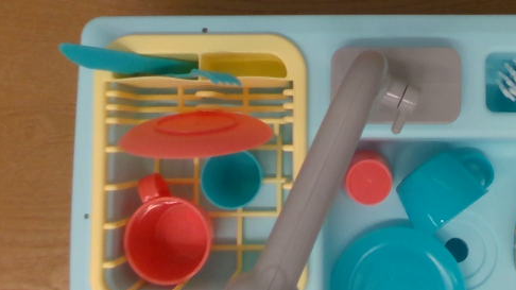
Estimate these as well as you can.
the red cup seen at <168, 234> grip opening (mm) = 59
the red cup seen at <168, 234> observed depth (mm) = 470
